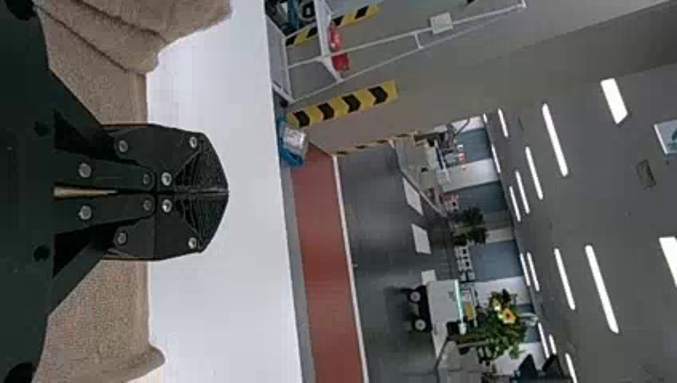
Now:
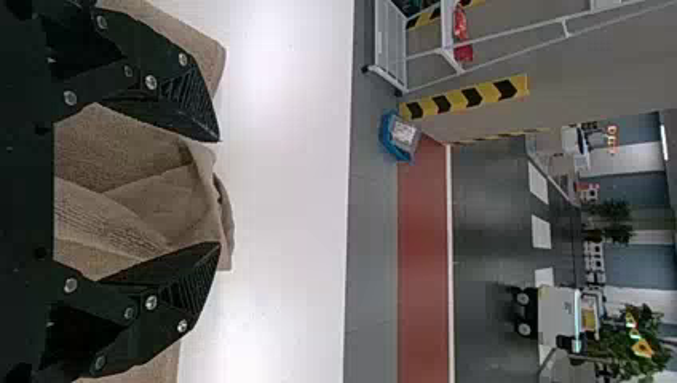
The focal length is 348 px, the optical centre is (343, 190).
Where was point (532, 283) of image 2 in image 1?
[420, 282]
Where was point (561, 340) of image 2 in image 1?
[450, 327]
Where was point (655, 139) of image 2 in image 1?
[489, 156]
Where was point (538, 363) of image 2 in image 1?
[435, 355]
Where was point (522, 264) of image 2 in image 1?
[410, 267]
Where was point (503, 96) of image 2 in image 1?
[378, 100]
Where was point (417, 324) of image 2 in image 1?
[328, 326]
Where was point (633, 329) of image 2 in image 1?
[499, 311]
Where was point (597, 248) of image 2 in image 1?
[465, 250]
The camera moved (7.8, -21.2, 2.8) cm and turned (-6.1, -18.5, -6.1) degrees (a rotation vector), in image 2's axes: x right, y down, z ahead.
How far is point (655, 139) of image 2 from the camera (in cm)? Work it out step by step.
In image 1: (489, 156)
Lens distortion: small
Corrected for the turn = (489, 156) rotated by (6.1, 18.5, 6.1) degrees = (658, 132)
Disparity in y = 132 − 139 = -7 px, too small to triangulate
Depth ≈ 1101.6 cm
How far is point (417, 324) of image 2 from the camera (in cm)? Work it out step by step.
In image 1: (328, 326)
Lens distortion: small
Corrected for the turn = (328, 326) rotated by (6.1, 18.5, 6.1) degrees = (429, 292)
Disparity in y = 292 − 324 = -32 px
Pixels from centre = 292 − 190 = 102 px
Depth = (focal length × move down − pixels from centre × move ahead) ÷ disparity = (348 × (-21.2) − 102 × 2.8) ÷ (-32) = (-7377.6 − 285.6) ÷ (-32) = -7663.2 ÷ (-32) = 239.5 cm
